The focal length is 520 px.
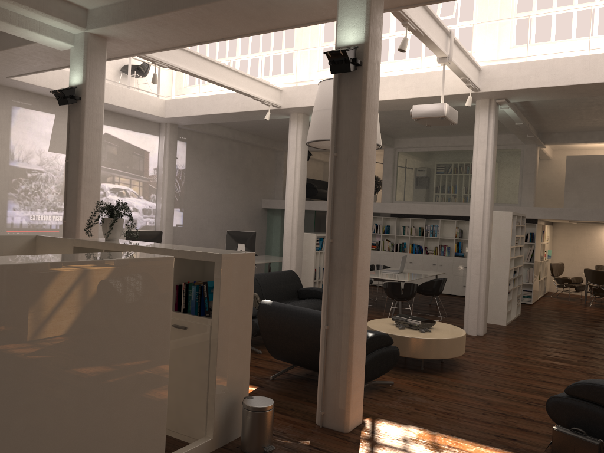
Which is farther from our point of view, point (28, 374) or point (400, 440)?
point (400, 440)

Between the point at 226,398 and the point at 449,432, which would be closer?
the point at 226,398

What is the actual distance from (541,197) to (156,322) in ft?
61.7

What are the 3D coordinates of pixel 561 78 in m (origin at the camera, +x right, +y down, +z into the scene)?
(4.79, -2.72, 9.65)

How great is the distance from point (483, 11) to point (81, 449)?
1140 centimetres

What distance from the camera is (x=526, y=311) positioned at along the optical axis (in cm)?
1466

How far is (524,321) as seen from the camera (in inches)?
514

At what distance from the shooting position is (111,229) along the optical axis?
6.03 m

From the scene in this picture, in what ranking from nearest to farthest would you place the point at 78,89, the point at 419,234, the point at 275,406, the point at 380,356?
1. the point at 275,406
2. the point at 380,356
3. the point at 78,89
4. the point at 419,234

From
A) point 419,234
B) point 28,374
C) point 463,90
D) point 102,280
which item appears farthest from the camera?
point 419,234

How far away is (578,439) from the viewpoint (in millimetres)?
5036

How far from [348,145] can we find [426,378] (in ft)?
13.3

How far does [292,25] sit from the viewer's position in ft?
24.2

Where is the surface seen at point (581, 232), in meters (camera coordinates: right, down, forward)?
(10.28, 0.23, 19.20)

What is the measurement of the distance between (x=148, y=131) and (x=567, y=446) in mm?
13774

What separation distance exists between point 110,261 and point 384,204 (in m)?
14.8

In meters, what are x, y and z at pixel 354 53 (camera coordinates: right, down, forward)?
(0.56, -1.82, 5.51)

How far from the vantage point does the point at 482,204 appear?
11.0 m

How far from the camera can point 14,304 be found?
3.33 metres

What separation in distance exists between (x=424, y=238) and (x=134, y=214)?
945 centimetres

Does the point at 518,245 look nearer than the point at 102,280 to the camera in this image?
No

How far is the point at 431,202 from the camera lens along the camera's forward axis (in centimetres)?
1826

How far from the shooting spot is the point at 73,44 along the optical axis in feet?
26.8
